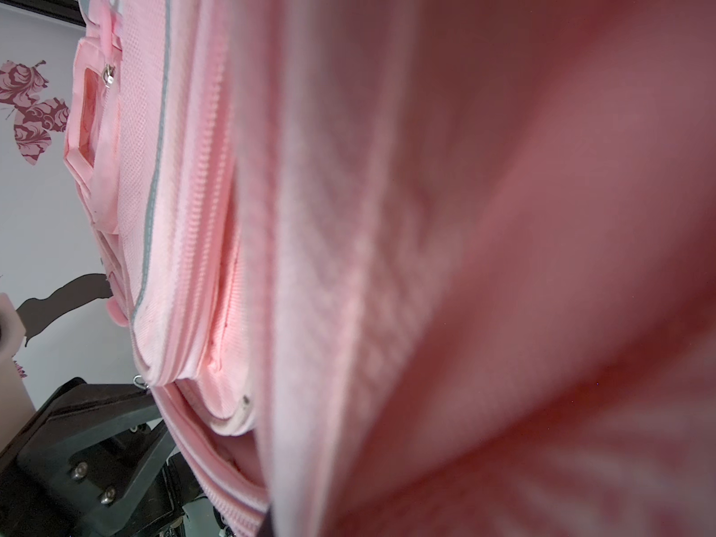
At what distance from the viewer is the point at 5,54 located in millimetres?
464

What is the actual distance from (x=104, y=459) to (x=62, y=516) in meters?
0.028

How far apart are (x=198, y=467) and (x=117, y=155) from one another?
18.5 centimetres

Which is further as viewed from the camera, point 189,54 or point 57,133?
point 57,133

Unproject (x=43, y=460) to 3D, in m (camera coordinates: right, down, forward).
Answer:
(-0.153, 0.087, 0.130)

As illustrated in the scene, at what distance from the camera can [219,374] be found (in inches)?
4.19

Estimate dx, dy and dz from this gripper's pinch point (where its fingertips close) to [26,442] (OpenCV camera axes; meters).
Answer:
(-0.154, 0.033, 0.036)

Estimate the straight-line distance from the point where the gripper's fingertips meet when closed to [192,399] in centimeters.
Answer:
6.0

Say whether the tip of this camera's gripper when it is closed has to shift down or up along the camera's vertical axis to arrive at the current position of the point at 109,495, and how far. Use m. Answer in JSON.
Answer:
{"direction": "down", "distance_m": 0.066}

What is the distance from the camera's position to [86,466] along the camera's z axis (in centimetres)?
14.3

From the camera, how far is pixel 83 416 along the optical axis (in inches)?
5.71

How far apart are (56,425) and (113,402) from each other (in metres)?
0.025

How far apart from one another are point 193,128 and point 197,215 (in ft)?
0.074

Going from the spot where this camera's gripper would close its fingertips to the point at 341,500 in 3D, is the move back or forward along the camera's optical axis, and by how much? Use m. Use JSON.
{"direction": "back", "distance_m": 0.036}

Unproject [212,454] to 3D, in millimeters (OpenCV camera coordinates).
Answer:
(-54, 64, 107)

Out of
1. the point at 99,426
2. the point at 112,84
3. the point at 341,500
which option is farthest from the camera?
the point at 112,84

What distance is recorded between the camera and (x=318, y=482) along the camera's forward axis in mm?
59

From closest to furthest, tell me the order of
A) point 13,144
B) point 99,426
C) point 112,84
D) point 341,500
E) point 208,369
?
point 341,500
point 208,369
point 99,426
point 112,84
point 13,144

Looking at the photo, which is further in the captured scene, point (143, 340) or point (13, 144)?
point (13, 144)

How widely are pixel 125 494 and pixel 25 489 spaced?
43mm

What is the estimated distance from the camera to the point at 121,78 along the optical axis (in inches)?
6.40

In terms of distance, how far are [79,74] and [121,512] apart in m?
0.268

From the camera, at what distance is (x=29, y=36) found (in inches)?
19.19

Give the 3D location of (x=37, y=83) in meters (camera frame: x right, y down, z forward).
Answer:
(-0.614, -0.330, 0.497)

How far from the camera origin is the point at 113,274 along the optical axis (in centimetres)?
19.8

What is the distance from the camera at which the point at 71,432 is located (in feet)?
0.448
